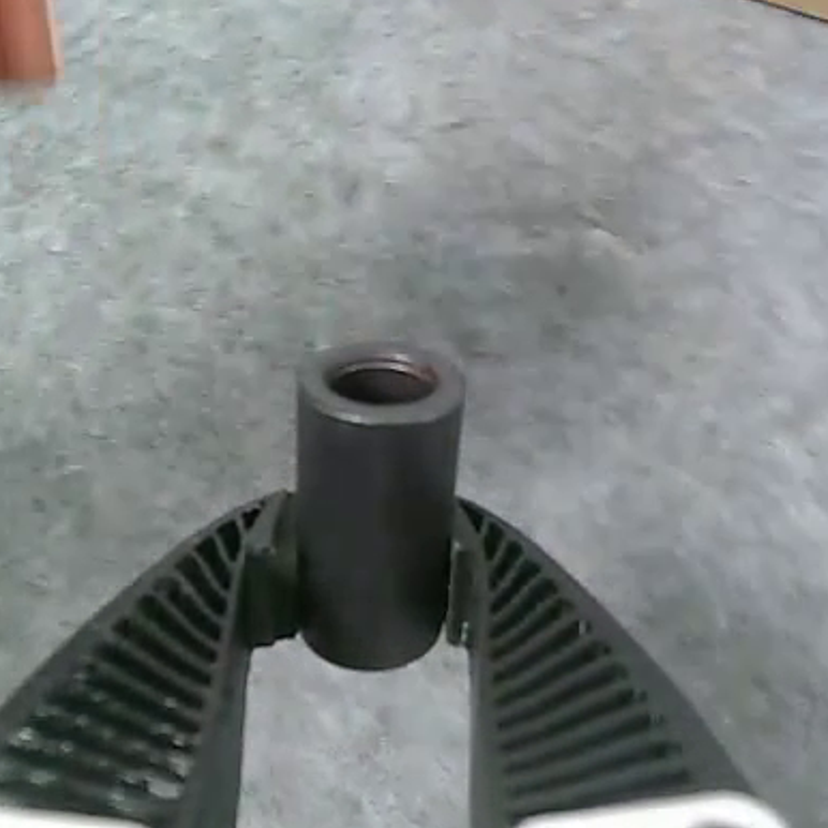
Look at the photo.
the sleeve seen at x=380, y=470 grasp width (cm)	2
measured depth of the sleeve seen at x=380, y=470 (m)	0.11
